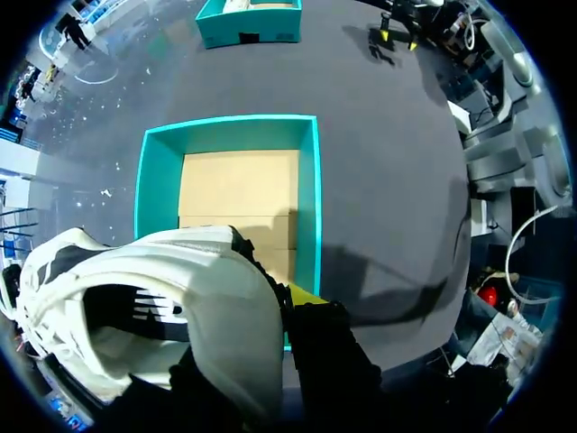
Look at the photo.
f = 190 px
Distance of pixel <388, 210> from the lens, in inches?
15.9
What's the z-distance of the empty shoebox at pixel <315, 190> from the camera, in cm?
25.9
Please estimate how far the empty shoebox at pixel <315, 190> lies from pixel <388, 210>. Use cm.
25.4
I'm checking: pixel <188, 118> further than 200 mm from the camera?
yes
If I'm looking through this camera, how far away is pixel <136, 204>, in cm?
25.2
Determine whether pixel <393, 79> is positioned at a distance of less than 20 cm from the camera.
no
